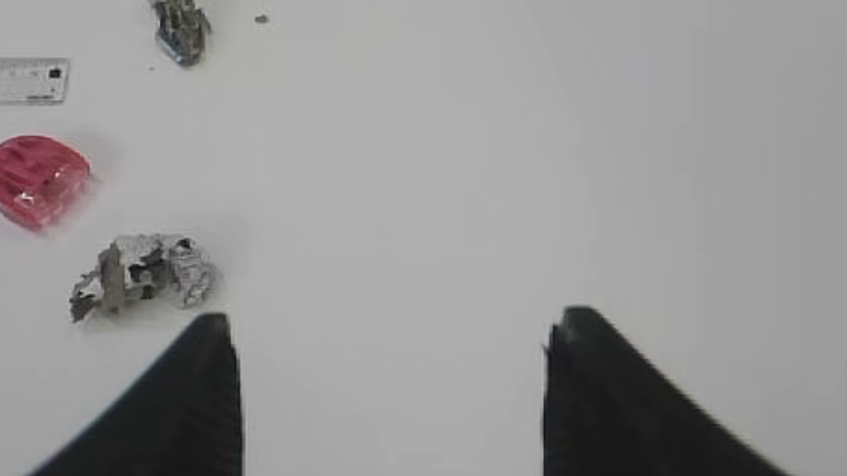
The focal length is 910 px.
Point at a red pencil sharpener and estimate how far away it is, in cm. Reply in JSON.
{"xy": [30, 175], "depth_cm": 39.7}
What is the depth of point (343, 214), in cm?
39.4
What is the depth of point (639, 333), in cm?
35.6
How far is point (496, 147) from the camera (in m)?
0.411
